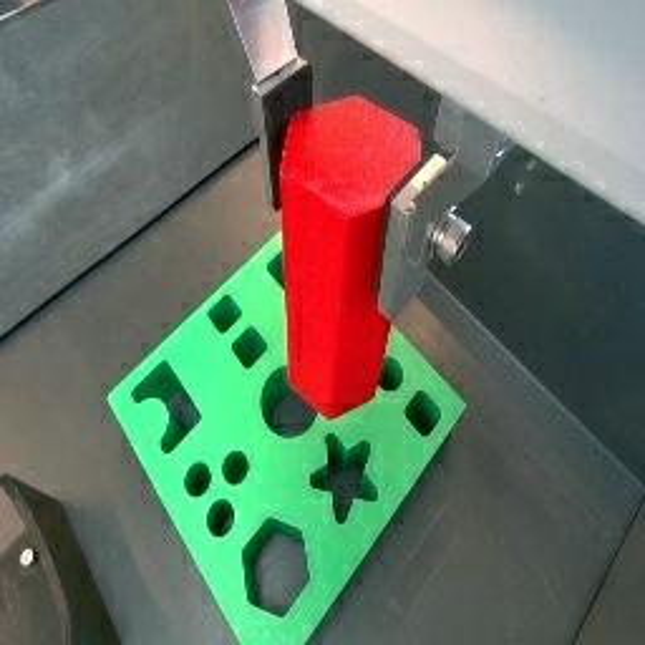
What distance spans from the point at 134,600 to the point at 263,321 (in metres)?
0.213

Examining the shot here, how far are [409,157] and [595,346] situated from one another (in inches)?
12.28

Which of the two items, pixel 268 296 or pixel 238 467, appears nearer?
pixel 238 467

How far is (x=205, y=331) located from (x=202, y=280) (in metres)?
0.098

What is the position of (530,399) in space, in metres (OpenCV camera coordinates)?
(0.221, 0.060, 0.402)

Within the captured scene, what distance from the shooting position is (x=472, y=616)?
0.326 metres

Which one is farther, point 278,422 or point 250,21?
point 278,422

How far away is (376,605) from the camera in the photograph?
1.081ft

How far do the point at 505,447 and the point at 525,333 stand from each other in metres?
0.089

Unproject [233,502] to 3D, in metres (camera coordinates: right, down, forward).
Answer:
(-0.066, 0.109, 0.316)

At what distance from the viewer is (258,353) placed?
0.405m

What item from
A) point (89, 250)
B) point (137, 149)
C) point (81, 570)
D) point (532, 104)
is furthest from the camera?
point (137, 149)

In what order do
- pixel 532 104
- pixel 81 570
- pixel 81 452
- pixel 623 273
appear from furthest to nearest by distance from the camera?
pixel 81 452
pixel 81 570
pixel 623 273
pixel 532 104

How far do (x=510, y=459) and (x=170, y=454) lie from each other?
0.315 metres

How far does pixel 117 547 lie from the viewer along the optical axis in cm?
34.8

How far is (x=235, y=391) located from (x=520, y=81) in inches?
12.48

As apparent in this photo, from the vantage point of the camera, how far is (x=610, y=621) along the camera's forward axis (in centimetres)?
31.1

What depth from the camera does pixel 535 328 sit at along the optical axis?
0.385m

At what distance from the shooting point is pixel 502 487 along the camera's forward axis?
368mm

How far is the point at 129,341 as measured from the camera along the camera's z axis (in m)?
0.430

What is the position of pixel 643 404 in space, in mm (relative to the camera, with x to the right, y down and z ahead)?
(280, 53, 332)

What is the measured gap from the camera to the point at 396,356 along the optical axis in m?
0.367

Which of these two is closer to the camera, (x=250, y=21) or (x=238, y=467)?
(x=250, y=21)
